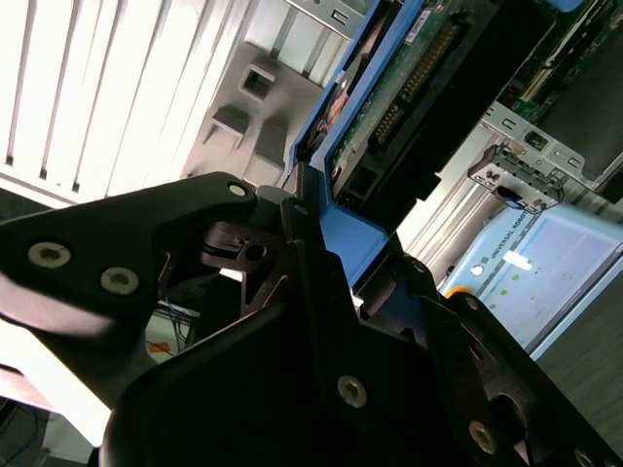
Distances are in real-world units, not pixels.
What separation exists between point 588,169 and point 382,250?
0.993 ft

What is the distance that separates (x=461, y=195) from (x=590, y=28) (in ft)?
0.708

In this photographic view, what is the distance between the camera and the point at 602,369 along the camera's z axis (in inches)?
75.42

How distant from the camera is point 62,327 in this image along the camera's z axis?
2.52 inches

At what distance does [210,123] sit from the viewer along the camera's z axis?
0.411 meters

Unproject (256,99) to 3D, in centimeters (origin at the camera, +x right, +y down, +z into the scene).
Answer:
(-5.6, -13.7, 39.9)

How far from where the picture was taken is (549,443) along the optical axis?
3.36 inches

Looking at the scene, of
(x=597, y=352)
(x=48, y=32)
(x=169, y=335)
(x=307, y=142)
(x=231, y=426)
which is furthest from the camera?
(x=597, y=352)

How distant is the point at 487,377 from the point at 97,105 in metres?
0.485

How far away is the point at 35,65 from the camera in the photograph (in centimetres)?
41.9

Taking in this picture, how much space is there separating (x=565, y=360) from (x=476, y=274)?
1.806 metres

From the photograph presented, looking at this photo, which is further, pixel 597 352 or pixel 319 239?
pixel 597 352

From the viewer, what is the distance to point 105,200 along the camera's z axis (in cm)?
8.4

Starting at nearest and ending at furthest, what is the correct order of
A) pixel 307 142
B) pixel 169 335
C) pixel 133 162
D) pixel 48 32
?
pixel 307 142
pixel 48 32
pixel 133 162
pixel 169 335

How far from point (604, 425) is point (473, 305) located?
281.2 centimetres

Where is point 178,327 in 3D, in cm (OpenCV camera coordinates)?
(-51.1, 37.3, 148.9)

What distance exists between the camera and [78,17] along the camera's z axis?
396 millimetres

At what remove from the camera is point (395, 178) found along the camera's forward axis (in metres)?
0.126

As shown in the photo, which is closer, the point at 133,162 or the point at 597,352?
the point at 133,162

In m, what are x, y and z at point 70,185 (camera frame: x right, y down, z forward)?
(-0.308, -0.059, 0.491)

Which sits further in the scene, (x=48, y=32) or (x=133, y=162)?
(x=133, y=162)

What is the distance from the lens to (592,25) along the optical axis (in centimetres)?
38.8
